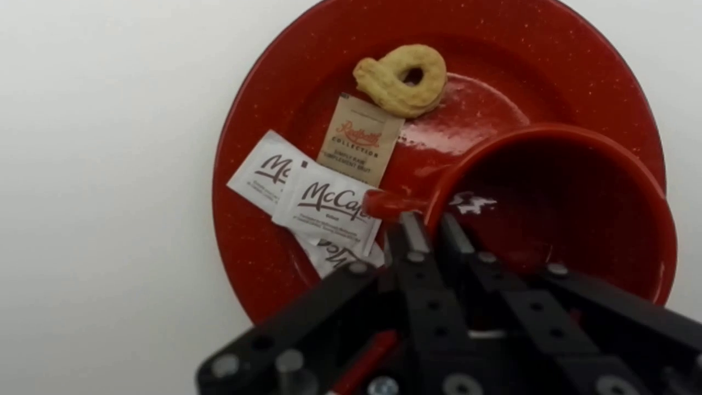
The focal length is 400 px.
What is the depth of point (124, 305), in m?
0.264
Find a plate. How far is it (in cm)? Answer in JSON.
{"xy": [539, 72], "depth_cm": 24.0}
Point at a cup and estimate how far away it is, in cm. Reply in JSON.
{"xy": [554, 198], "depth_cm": 21.3}
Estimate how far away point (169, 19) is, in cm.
25.1
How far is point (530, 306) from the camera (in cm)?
9.8
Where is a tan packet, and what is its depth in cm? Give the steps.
Location: (364, 128)
Opposite edges: (346, 174), (373, 105)
Size in pixels = sqrt((373 - 346)^2 + (174 - 105)^2) = 74 px
True size ≈ 4.7 cm
Distance = focal length * true size / size in pixels = 400 * 4.7 / 74 = 25.4 cm
